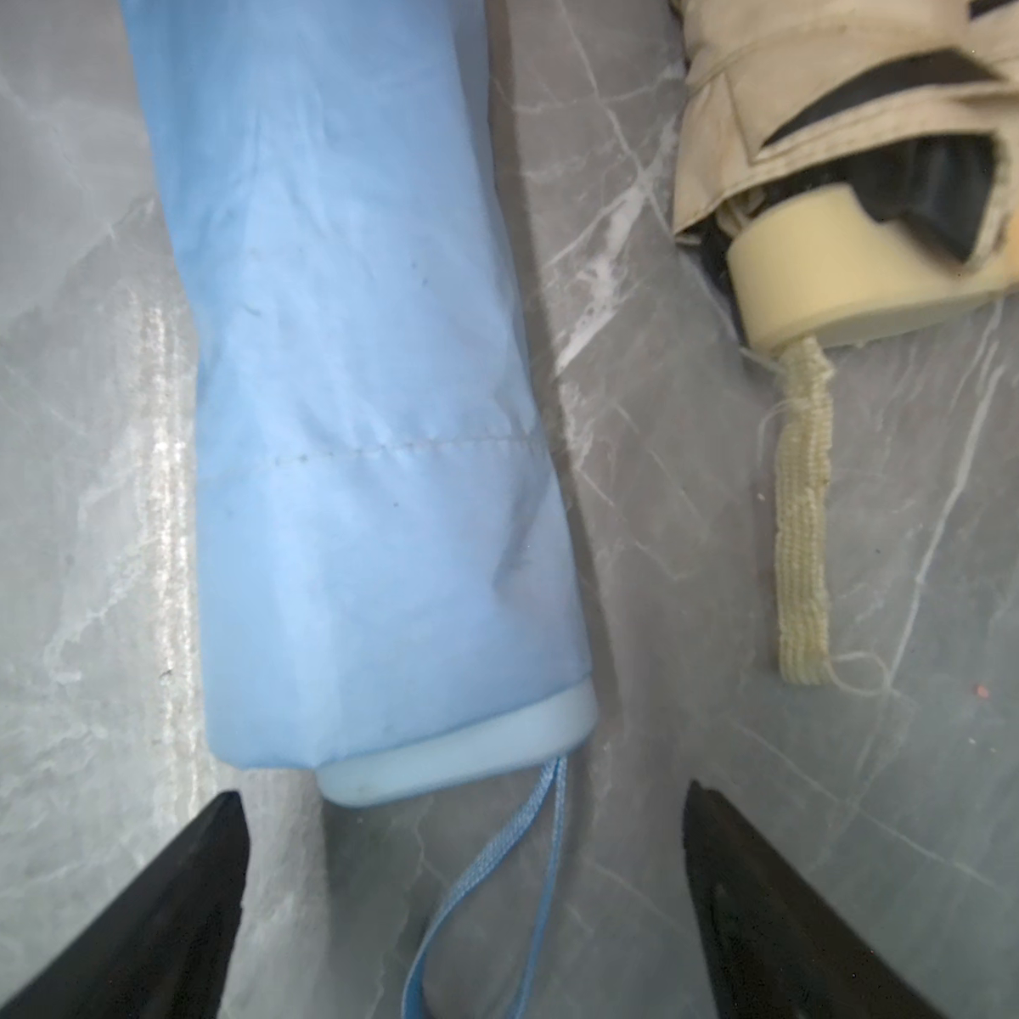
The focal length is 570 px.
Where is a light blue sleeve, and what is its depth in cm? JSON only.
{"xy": [387, 578], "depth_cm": 9.0}
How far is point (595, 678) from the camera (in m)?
0.134
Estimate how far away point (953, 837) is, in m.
0.139
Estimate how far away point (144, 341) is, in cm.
13.0
